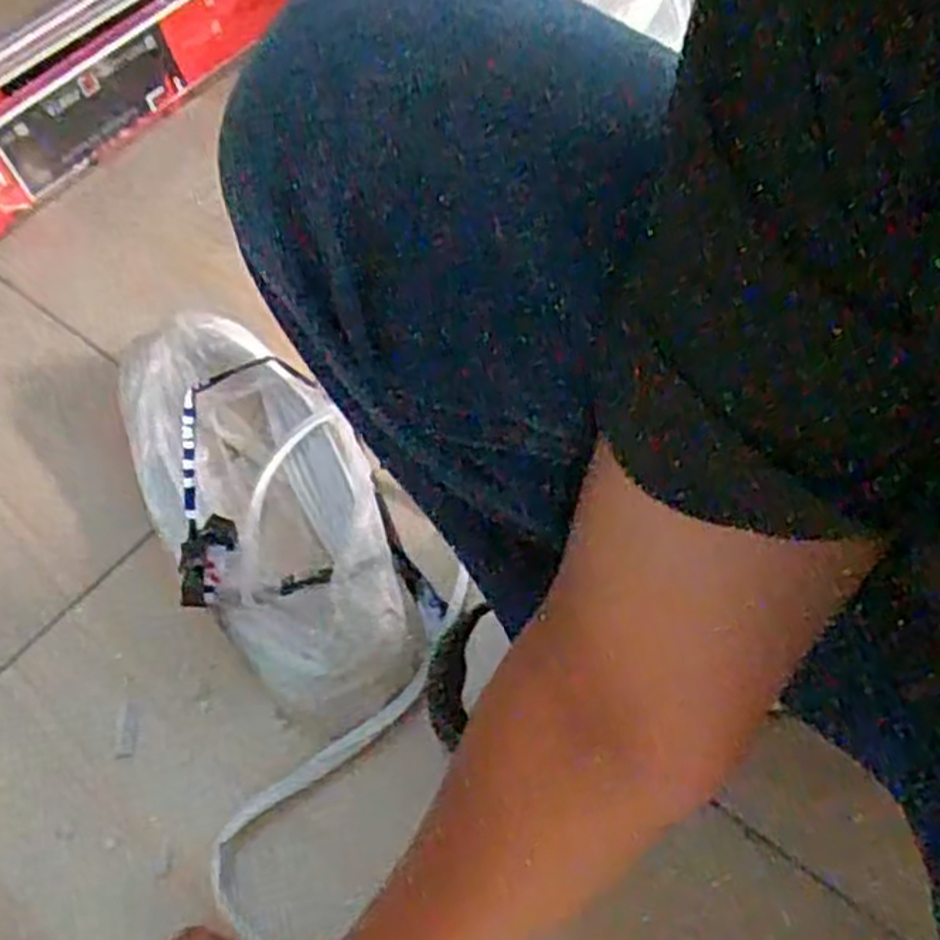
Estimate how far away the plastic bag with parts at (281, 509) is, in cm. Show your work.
Endpoints: (163, 325), (380, 706)
Actual size ≈ 32.7 cm
Apparent size = sqrt((380 - 163)^2 + (706 - 325)^2) = 438 px
Focal length ≈ 990 px
Distance from the camera = focal length * actual size / apparent size = 990 * 32.7 / 438 = 73.9 cm
